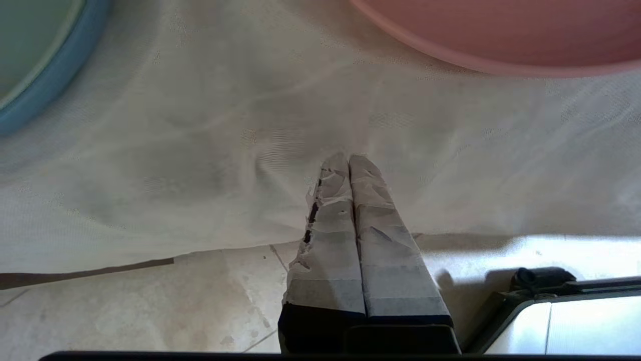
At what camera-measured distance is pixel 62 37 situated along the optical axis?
0.124 meters

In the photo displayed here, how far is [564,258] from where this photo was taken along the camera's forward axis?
55.2 cm

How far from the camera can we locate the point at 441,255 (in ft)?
1.888

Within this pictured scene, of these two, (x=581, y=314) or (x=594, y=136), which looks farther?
(x=581, y=314)

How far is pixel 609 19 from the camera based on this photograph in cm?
13.4

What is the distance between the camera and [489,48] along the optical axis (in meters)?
0.133

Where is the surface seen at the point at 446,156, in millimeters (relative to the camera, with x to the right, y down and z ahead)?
(62, -14, 161)

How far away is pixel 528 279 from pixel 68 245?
46.0cm

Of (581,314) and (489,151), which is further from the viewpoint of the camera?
(581,314)

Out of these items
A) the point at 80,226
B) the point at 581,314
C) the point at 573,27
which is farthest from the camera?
the point at 581,314

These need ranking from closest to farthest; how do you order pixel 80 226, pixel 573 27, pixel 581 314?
pixel 573 27, pixel 80 226, pixel 581 314

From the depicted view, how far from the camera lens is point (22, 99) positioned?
126 millimetres

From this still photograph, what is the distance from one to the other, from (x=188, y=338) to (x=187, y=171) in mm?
566

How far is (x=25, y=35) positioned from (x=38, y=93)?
0.025 metres

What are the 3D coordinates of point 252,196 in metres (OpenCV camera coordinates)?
(-0.034, 0.006, 0.162)

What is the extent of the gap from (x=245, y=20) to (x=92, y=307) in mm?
712

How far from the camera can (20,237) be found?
0.157 m

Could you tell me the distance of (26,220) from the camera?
15.1 centimetres

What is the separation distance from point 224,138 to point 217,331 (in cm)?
55.4

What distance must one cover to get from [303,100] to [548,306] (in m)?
0.341

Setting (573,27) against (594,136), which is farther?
(594,136)

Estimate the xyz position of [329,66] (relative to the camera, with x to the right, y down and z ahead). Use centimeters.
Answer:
(0.3, -5.2, 14.3)

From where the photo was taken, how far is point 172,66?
0.456 feet
